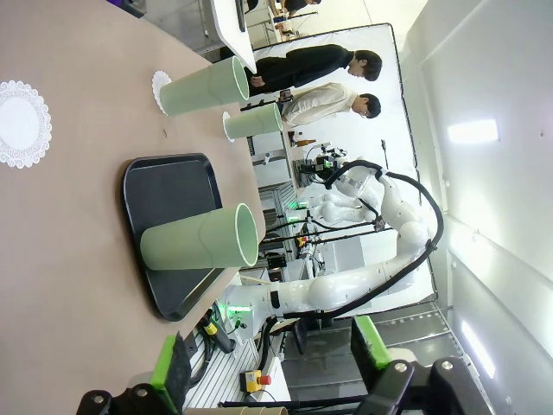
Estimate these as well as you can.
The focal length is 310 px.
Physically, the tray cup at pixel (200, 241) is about 170 mm in length.
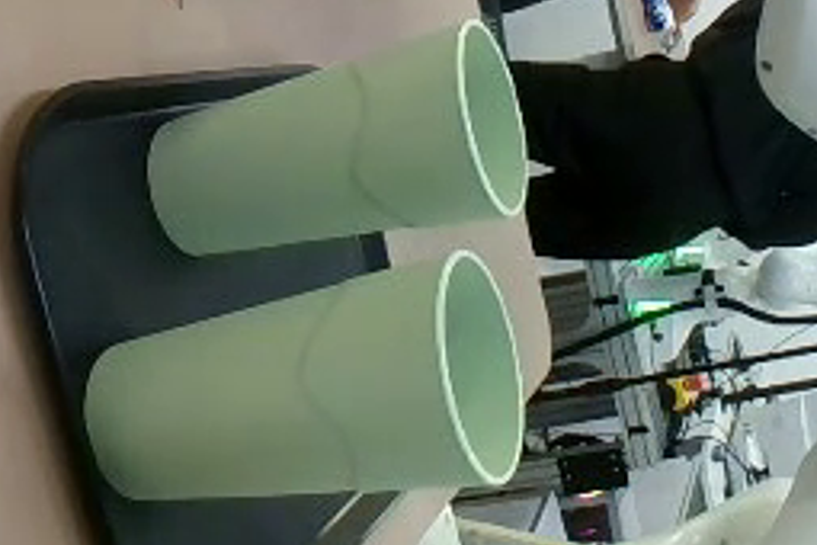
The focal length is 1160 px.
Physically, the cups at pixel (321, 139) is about 170 mm in length.
